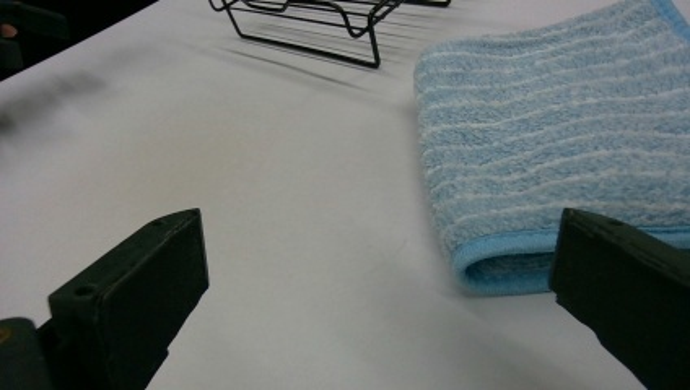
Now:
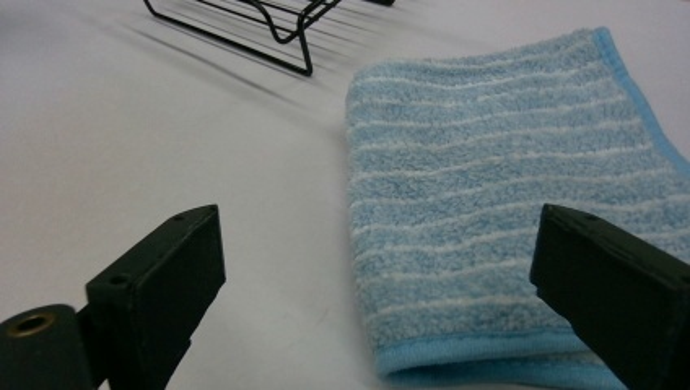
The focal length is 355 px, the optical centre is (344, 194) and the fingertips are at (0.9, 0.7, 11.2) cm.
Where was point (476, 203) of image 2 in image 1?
[538, 142]
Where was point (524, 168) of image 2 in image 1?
[584, 111]
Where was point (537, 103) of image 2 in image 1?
[594, 60]
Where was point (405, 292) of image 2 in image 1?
[477, 206]
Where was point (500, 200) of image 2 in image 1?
[561, 136]
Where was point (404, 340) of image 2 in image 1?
[479, 237]
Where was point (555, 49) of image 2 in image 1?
[611, 14]
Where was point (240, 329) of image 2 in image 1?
[330, 257]
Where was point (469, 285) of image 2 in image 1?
[536, 196]
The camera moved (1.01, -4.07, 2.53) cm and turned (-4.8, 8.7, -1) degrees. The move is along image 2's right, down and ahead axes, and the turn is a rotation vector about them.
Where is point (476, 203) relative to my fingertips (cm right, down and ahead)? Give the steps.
Same point in image 1: (538, 142)
Lens distortion: small
Corrected for the turn = (538, 142) rotated by (4.8, -8.7, 1) degrees = (476, 118)
Shift in y = 118 - 203 = -85 px
Pixels from centre = 118 - 194 = -76 px
Depth = (focal length * move down - pixels from centre * move ahead) / shift = (355 * (-4.07) - (-76) * 2.53) / (-85) = (-1444.85 - (-192.28)) / (-85) = -1252.57 / (-85) = 14.7 cm
Right of the camera = (x - centre x) * depth / focal length = (476 - 344) * 14.7 / 355 = 5.5 cm
Down from the camera = (y - centre y) * depth / focal length = (203 - 194) * 14.7 / 355 = 0.4 cm
From the fingertips = (right, down, depth) - fingertips = (5.5, 0.4, 14.7) - (0.9, 0.7, 11.2) = (4.6, -0.3, 3.5) cm
Is that point where the fingertips would close? no
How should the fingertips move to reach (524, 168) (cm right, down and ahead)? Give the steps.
Same point in image 1: (584, 111)
Lens distortion: small
Corrected for the turn = (584, 111) rotated by (4.8, -8.7, 1) degrees = (518, 91)
Shift in y = 91 - 168 = -77 px
Pixels from centre = 91 - 194 = -103 px
Depth = (focal length * move down - pixels from centre * move ahead) / shift = (355 * (-4.07) - (-103) * 2.53) / (-77) = (-1444.85 - (-260.59)) / (-77) = -1184.26 / (-77) = 15.4 cm
Right of the camera = (x - centre x) * depth / focal length = (524 - 344) * 15.4 / 355 = 7.8 cm
Down from the camera = (y - centre y) * depth / focal length = (168 - 194) * 15.4 / 355 = -1.1 cm
From the fingertips = (right, down, depth) - fingertips = (7.8, -1.1, 15.4) - (0.9, 0.7, 11.2) = (6.9, -1.8, 4.2) cm
Is that point where the fingertips would close? no
